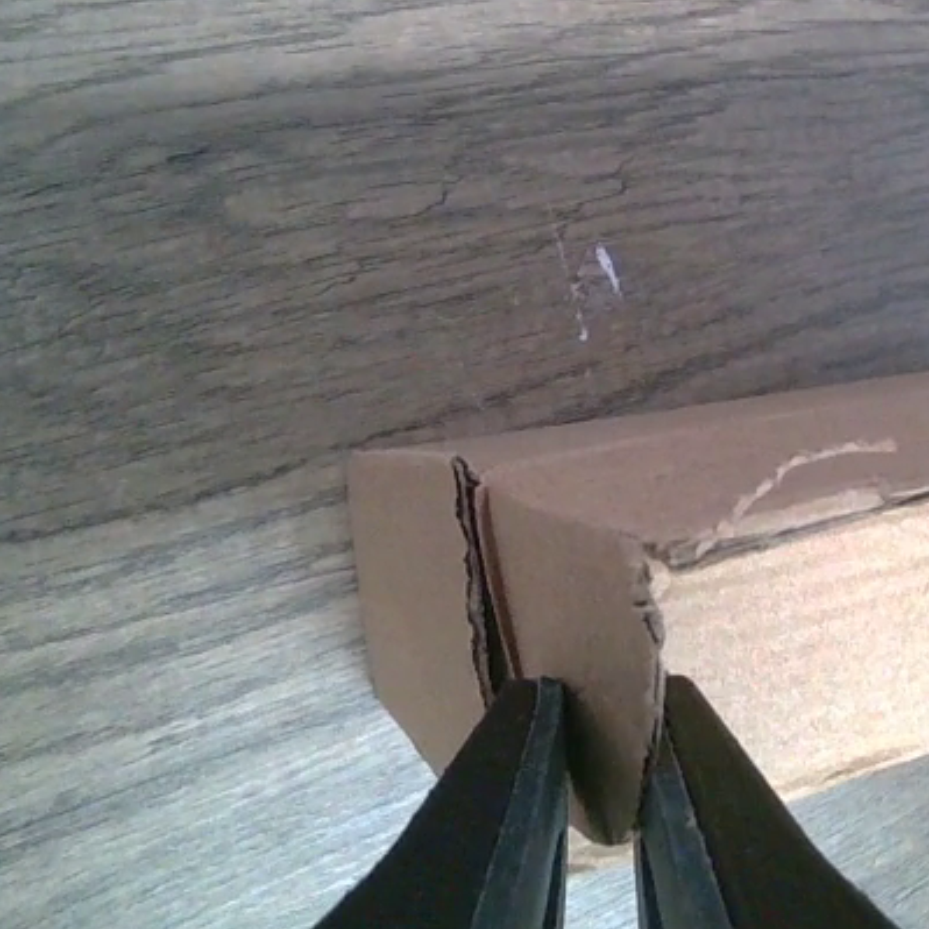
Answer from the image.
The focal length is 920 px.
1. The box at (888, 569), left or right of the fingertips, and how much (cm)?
right by 3.8 cm
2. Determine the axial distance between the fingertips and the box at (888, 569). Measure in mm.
approx. 28 mm
